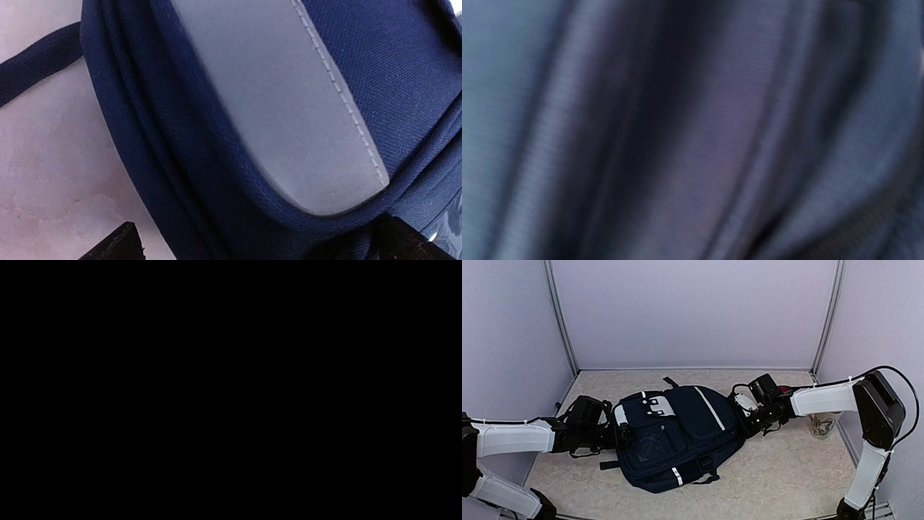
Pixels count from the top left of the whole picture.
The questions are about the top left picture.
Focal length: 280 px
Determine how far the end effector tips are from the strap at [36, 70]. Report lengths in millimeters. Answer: About 147 millimeters
